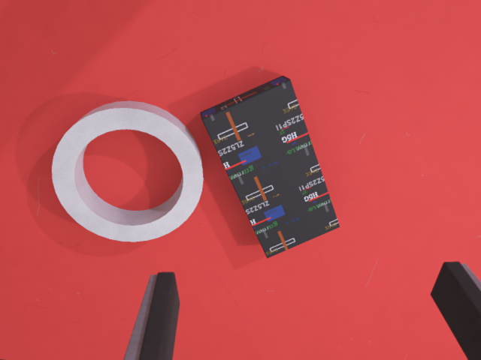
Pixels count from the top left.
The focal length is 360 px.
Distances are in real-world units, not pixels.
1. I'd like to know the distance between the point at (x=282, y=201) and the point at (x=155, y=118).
4.6 inches
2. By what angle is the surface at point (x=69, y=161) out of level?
0°
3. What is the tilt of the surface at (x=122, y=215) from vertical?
0°
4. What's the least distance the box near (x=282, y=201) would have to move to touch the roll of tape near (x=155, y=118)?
0.5 inches
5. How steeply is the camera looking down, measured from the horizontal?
65°
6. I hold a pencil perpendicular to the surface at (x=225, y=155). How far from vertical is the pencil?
0°
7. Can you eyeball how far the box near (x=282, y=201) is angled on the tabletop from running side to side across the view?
68°
